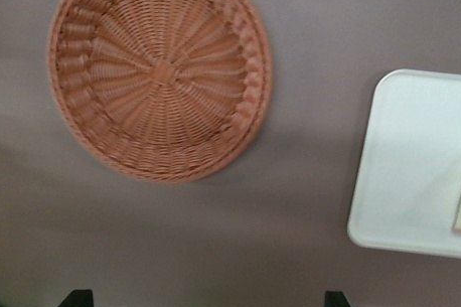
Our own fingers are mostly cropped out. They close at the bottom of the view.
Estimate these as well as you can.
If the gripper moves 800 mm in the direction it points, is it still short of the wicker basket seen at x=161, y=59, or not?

Nope

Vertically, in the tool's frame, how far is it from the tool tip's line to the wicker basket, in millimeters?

Up by 141 mm

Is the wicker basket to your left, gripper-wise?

Yep

